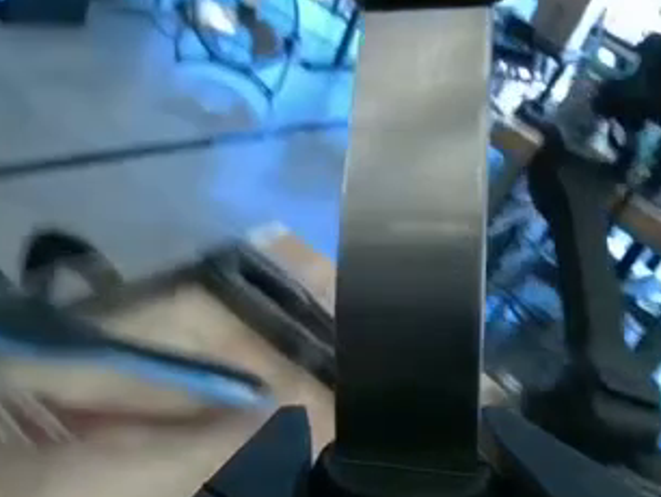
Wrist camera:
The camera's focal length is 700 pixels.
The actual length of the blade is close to 5 centimetres.
